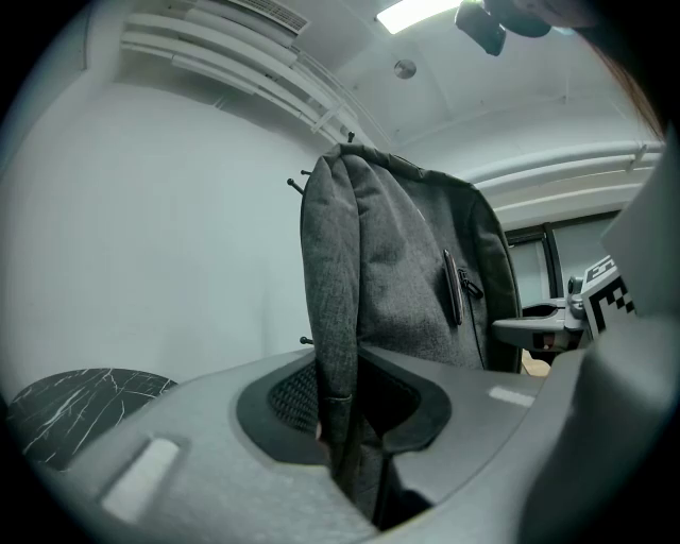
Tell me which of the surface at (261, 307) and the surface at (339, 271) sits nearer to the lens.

Of the surface at (261, 307) and the surface at (339, 271), the lower depth value goes to the surface at (339, 271).

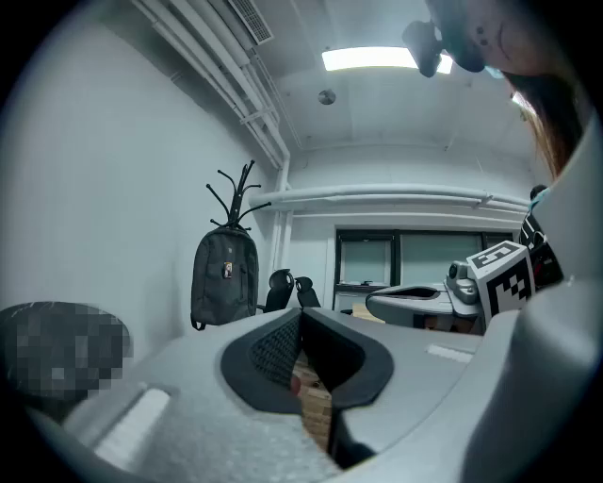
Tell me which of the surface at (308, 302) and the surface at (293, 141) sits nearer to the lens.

Of the surface at (308, 302) and the surface at (293, 141), the lower depth value goes to the surface at (308, 302).

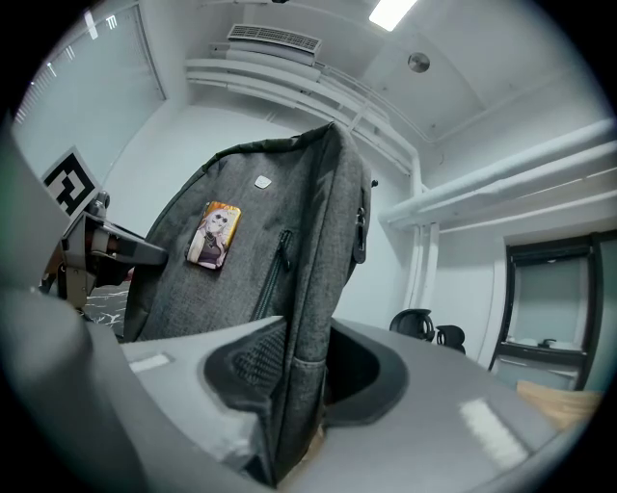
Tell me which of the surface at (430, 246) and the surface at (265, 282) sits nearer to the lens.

Of the surface at (430, 246) and the surface at (265, 282), the lower depth value goes to the surface at (265, 282).

